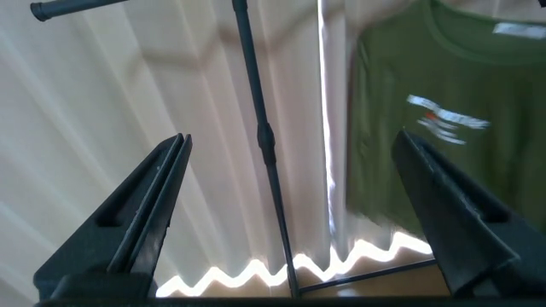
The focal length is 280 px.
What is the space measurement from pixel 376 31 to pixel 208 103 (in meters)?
0.425

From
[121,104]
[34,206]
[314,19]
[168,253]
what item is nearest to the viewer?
[314,19]

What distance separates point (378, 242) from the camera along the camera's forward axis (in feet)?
3.717

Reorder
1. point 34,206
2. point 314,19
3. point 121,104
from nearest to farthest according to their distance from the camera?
point 314,19 → point 121,104 → point 34,206

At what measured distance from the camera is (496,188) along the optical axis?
528 millimetres

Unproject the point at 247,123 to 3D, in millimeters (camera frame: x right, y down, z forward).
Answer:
(-55, -75, 719)

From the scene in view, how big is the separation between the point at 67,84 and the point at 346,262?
3.650ft

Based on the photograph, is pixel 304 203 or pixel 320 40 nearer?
pixel 320 40

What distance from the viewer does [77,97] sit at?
25.55 inches

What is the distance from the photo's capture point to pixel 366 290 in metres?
1.060

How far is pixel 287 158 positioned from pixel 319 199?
186mm

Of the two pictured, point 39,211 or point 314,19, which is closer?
point 314,19

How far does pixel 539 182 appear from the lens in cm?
47.4

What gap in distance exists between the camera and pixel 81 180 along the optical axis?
31.87 inches

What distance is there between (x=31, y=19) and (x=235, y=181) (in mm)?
600

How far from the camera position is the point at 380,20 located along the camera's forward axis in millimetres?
616

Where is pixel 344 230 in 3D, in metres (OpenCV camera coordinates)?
(0.280, 0.291, 1.035)

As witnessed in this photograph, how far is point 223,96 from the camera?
2.219 ft

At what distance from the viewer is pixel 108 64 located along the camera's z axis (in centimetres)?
62.0

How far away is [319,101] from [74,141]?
25.19 inches

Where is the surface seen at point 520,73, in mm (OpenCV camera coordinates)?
(395, -123, 432)

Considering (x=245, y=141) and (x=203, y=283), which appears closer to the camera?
(x=245, y=141)

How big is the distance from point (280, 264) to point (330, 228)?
281 millimetres
